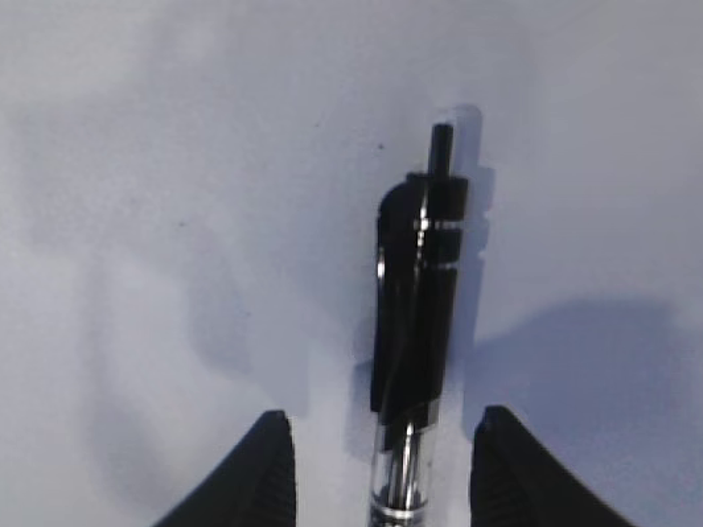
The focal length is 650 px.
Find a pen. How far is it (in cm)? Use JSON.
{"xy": [422, 211], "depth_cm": 11.2}
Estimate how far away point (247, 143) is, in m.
0.13
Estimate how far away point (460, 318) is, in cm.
12.8
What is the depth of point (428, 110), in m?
0.12
